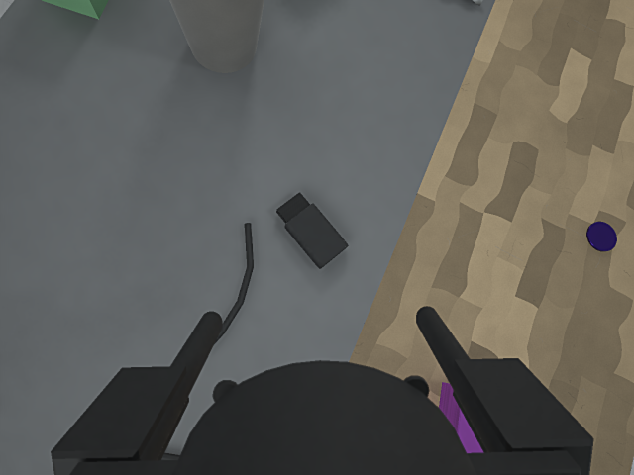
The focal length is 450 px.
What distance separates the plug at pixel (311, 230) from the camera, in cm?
approx. 30.3 centimetres
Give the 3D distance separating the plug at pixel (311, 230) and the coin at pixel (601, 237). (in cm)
approx. 22.0 centimetres
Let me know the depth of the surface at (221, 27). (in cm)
approx. 27.7 centimetres
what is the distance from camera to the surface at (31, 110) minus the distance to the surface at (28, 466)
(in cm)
approx. 5.0 centimetres
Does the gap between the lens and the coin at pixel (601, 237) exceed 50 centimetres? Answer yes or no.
no
